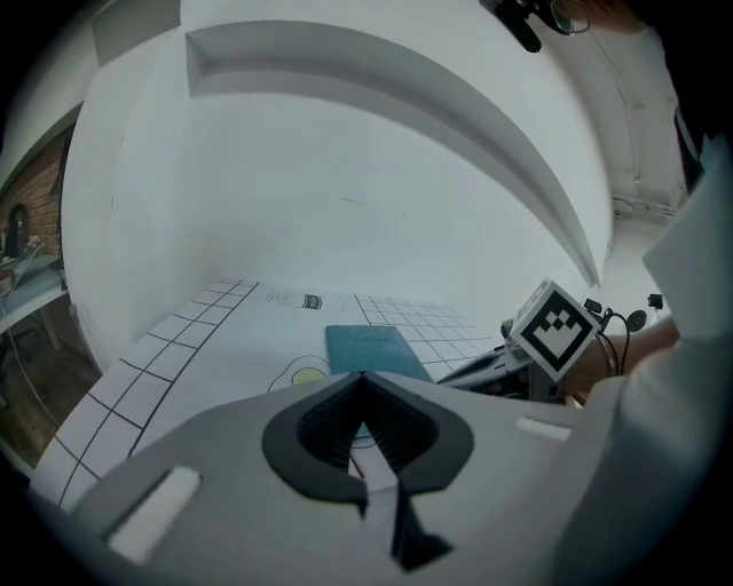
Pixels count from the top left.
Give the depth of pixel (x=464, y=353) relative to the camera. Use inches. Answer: Maybe 14.0 inches.
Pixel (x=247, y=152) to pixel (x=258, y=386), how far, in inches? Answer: ~21.6 inches
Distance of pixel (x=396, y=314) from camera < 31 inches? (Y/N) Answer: Y
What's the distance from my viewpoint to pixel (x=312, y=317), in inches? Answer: Estimated at 14.5 inches.
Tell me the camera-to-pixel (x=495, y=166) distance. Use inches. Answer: The depth is 20.4 inches.
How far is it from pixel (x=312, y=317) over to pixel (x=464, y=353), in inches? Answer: My estimate is 14.1 inches.
